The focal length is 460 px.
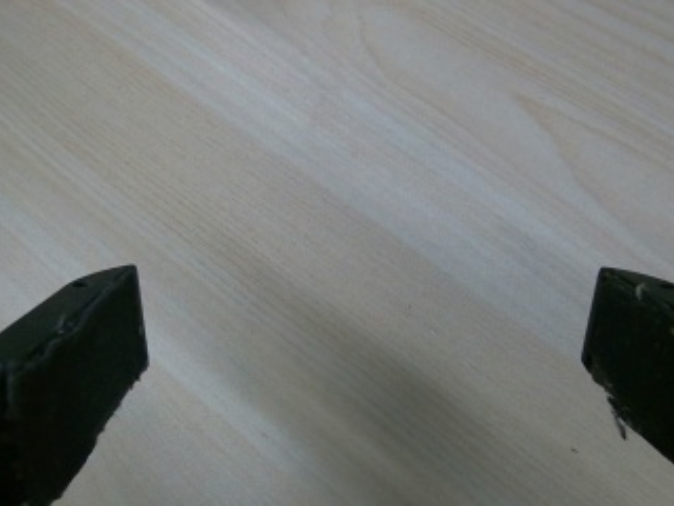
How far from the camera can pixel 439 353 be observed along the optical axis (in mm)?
145

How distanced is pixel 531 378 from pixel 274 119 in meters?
0.123

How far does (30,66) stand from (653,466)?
258 mm

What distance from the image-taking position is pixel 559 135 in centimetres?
16.2

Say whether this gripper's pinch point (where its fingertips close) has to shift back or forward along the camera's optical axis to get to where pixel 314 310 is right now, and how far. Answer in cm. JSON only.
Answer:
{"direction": "forward", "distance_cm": 3.7}

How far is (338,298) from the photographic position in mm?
150

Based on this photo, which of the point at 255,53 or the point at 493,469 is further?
the point at 255,53

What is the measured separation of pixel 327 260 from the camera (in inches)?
6.05

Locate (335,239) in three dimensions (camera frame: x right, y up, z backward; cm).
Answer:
(0.0, 0.5, -15.5)

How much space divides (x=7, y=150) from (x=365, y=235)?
0.455ft

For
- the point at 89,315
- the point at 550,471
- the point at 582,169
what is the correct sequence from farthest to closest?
1. the point at 582,169
2. the point at 550,471
3. the point at 89,315

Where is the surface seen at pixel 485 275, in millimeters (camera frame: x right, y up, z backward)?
(48, -7, -150)

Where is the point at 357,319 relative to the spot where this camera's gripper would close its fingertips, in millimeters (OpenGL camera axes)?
(1, -15, -36)

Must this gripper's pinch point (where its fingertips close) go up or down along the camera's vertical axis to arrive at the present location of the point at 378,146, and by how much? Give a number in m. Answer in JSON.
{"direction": "up", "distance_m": 0.044}

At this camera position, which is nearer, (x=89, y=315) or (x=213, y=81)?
(x=89, y=315)

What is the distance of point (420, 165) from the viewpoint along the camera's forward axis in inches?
6.33

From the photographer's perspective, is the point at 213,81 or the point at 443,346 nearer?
the point at 443,346

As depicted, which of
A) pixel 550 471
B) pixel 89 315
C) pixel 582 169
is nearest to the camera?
pixel 89 315

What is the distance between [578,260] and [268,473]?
0.390 ft

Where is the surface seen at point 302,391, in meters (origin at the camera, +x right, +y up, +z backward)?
(-0.011, -0.043, -0.143)

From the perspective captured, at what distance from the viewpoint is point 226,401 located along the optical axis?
0.143 m

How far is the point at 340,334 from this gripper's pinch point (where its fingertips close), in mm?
40

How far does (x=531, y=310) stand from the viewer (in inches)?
5.79

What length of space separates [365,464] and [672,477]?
0.290 feet

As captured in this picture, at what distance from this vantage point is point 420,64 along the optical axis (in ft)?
0.560

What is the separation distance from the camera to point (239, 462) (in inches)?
5.46

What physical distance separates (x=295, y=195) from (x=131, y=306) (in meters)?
0.085
